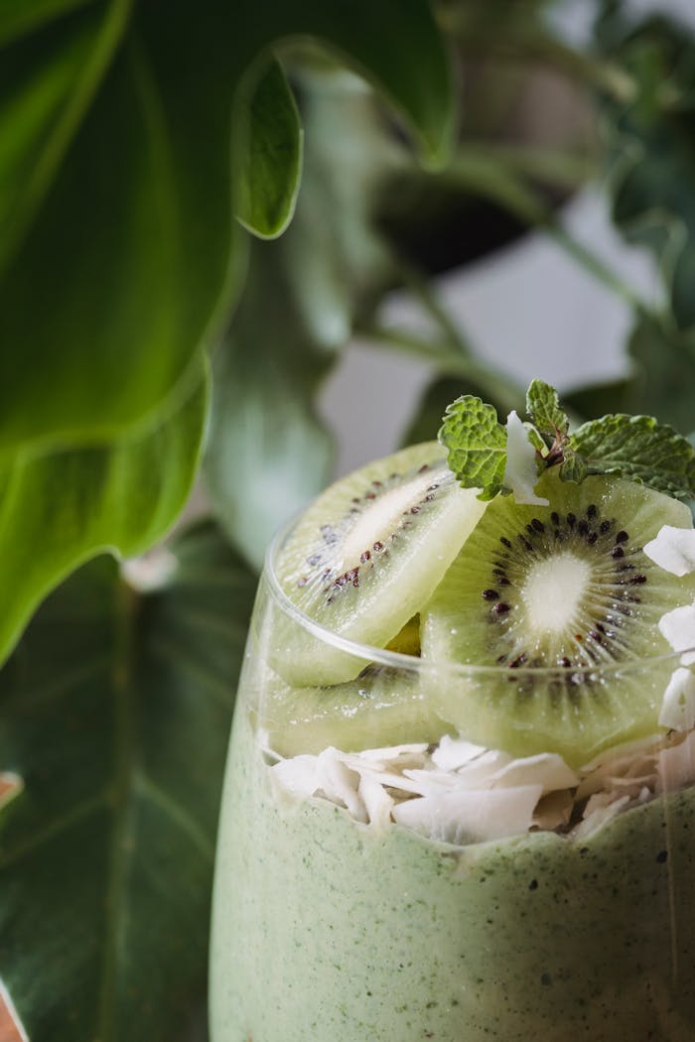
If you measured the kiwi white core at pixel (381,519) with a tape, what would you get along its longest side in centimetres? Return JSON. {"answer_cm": 2.2}
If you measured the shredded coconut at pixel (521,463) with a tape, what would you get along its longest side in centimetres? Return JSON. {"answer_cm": 1.5}
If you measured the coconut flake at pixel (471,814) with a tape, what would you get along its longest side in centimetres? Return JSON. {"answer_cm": 2.0}
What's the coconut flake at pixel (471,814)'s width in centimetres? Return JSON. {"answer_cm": 0.7}
